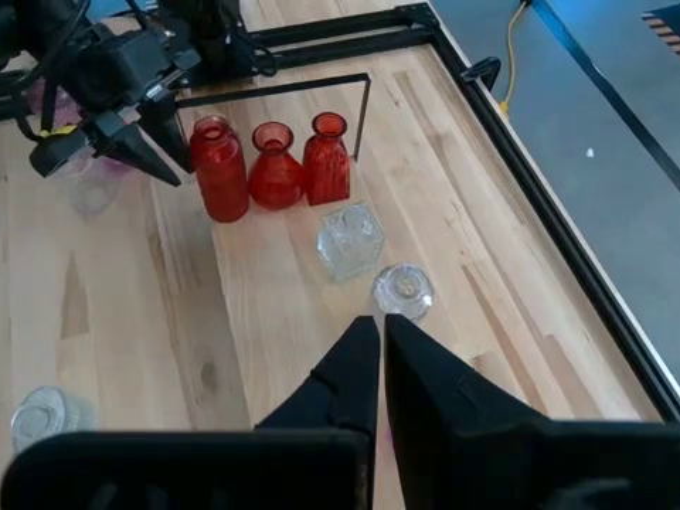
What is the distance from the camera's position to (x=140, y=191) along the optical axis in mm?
606

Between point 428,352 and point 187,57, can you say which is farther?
point 187,57

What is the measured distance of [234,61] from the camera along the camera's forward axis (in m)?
0.691

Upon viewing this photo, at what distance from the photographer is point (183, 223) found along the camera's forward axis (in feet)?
1.934

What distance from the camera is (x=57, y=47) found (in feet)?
1.198

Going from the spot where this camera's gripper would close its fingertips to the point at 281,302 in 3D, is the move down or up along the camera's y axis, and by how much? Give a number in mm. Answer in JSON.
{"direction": "down", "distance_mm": 33}

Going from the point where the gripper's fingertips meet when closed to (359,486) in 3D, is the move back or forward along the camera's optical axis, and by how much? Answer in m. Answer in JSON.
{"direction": "back", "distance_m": 0.073}

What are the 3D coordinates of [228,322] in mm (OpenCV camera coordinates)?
(-129, 78, 535)

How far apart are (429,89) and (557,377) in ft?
1.531

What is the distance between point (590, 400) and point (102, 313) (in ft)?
1.872

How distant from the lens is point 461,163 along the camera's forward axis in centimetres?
67.1

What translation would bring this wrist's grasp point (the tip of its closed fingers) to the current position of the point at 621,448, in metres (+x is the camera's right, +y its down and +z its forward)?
(0.012, -0.004, -0.074)

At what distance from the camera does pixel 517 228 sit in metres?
0.628

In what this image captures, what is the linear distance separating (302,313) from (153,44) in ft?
0.956

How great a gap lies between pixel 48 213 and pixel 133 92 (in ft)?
0.946

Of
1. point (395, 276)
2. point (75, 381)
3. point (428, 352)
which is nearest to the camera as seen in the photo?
point (428, 352)

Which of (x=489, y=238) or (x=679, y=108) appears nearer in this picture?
(x=489, y=238)

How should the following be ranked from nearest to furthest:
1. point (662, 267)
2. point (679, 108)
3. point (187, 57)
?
point (187, 57)
point (662, 267)
point (679, 108)

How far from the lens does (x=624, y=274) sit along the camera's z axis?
1.616 metres

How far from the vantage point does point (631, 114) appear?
1990mm

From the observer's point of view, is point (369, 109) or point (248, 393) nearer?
point (248, 393)

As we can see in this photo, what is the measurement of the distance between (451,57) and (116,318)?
0.638m

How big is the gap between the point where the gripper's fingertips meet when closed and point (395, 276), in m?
0.277

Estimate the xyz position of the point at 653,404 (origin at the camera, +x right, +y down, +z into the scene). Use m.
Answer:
(0.364, 0.173, 0.531)

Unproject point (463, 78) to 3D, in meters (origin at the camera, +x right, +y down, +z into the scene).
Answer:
(0.195, -0.278, 0.724)

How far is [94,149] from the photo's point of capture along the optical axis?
0.401 m

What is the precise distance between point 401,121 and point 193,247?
36.1 cm
